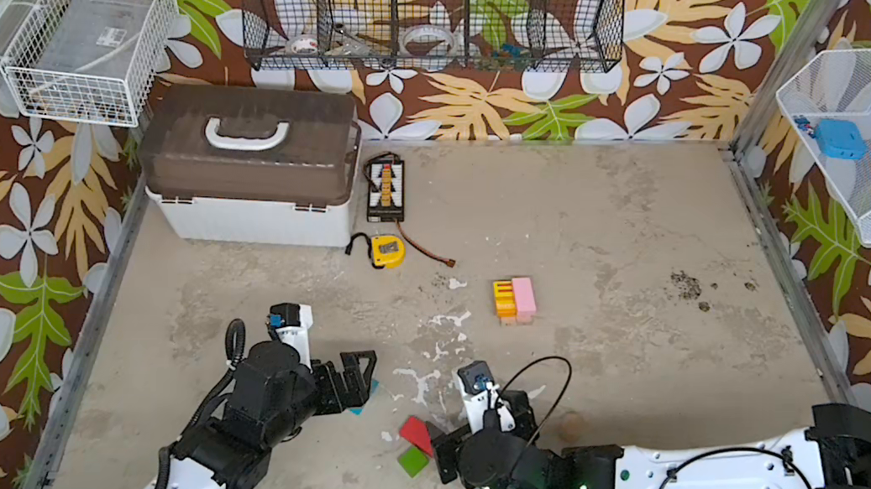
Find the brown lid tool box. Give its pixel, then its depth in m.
(252, 186), 0.973 m
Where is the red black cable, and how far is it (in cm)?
(448, 261), 105.1 cm
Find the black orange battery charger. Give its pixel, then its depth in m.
(385, 185), 1.142 m
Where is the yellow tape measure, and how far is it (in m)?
(389, 252), 1.044 m
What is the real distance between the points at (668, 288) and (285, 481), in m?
0.67
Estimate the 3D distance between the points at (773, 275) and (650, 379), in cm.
32.0
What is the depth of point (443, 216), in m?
1.11
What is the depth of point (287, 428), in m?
0.71
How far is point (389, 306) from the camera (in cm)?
100.3
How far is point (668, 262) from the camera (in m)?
1.06
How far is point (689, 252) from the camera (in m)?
1.07
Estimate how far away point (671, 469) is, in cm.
53.8
